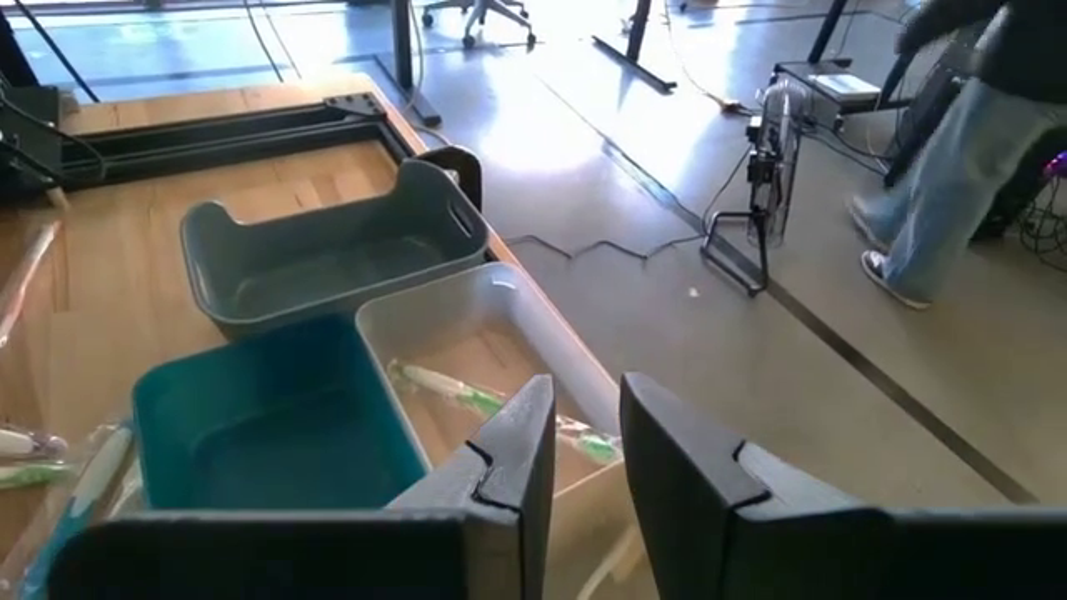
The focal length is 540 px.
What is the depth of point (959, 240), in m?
1.704
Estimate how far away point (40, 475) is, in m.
0.322
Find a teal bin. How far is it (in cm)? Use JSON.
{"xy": [274, 425], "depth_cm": 36.8}
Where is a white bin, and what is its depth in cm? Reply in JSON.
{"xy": [482, 375], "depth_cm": 41.5}
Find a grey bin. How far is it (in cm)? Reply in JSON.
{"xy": [325, 259], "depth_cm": 48.0}
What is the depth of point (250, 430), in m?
0.364
